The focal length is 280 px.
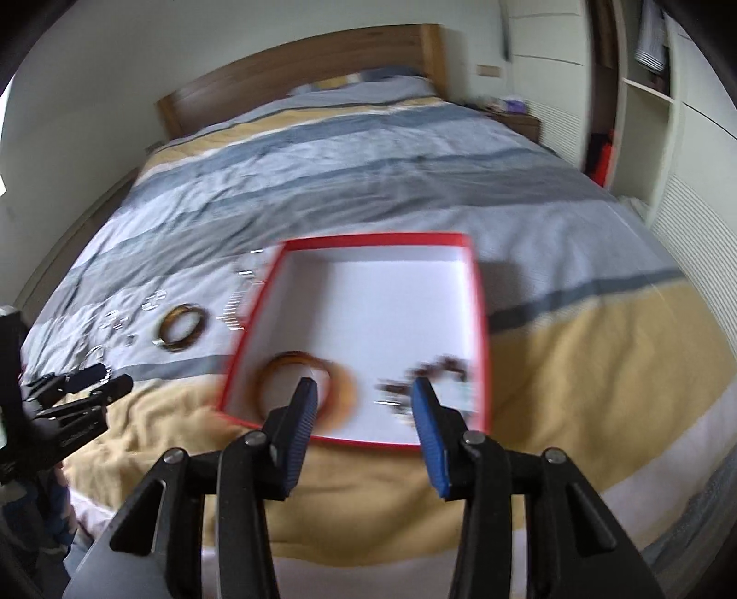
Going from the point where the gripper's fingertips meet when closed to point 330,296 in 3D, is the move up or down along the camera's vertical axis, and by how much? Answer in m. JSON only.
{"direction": "up", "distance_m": 0.051}

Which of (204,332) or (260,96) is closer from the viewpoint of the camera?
(204,332)

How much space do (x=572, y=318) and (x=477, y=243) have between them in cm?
14.4

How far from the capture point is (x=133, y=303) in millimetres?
364

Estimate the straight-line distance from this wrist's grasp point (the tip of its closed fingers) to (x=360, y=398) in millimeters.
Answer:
100

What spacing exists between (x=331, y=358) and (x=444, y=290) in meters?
0.13

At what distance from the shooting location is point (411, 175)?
46.9 cm

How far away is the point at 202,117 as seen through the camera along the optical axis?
1.28 metres

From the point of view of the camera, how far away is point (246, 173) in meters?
0.67

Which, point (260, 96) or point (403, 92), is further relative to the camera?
point (260, 96)

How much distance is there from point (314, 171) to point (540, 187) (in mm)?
461

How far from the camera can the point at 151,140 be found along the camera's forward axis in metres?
1.33

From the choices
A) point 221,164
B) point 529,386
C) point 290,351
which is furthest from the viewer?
point 221,164

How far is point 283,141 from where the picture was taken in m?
0.85

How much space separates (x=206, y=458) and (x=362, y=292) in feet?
0.79

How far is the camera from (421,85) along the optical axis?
3.573 feet

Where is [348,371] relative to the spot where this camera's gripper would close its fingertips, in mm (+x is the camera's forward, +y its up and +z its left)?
(111, -16, 14)

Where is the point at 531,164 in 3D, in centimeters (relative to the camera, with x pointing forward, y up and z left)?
(46.2, 30.8, -35.4)

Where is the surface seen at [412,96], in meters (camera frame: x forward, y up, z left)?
(1.086, 1.046, -0.237)

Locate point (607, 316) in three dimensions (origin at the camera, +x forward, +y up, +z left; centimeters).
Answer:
(20.6, -0.7, -24.4)

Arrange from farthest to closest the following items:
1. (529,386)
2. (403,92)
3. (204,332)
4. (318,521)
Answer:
1. (403,92)
2. (204,332)
3. (529,386)
4. (318,521)

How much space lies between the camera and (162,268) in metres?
0.41

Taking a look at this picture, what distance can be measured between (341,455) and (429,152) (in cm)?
60.5

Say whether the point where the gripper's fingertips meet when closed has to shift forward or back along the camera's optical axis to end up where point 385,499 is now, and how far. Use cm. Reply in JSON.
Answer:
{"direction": "forward", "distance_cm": 3.5}

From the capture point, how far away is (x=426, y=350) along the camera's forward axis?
0.24 m

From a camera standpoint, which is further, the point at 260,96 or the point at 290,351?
the point at 260,96

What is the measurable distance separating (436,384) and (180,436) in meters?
0.24
